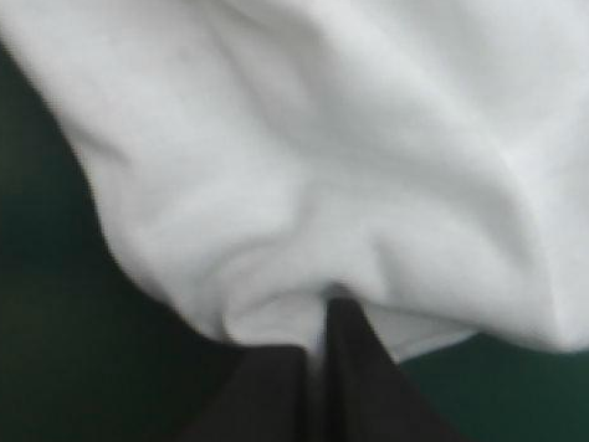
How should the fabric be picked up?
Pinch a fold and lift gently
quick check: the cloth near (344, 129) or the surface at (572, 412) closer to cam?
the cloth near (344, 129)
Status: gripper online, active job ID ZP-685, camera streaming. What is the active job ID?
ZP-685
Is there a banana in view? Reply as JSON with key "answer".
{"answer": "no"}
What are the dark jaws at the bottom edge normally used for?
Gripping objects
